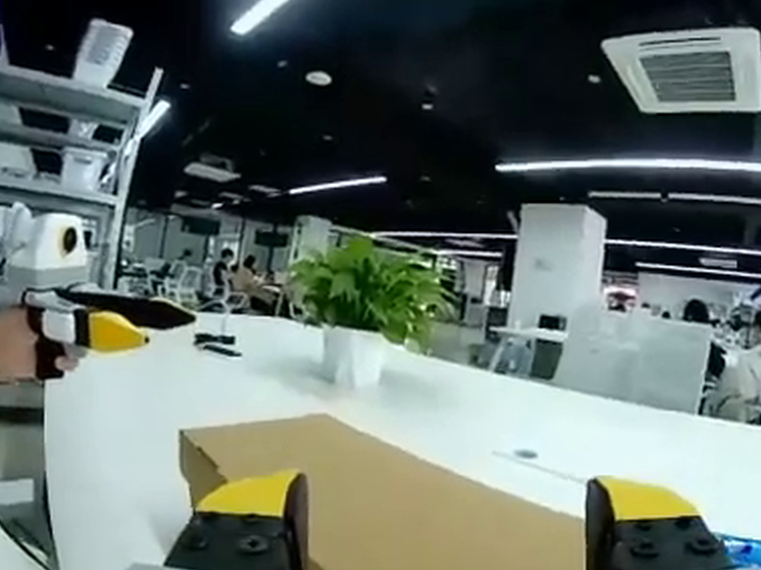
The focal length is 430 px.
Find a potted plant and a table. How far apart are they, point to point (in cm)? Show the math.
Potted plant: at (359, 301), depth ≈ 86.4 cm
Table: at (643, 454), depth ≈ 63.2 cm
Gap across the image ≈ 57.7 cm
Depth gap = 86.4 − 63.2 = 23.2 cm
Total distance = √(gap across the image² + depth gap²) = √(57.7² + 23.2²) = 62.2 cm
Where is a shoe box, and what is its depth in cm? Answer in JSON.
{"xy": [399, 554], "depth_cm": 18.1}
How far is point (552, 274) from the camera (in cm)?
522.1
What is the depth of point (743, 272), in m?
4.759
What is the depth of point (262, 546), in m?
0.068
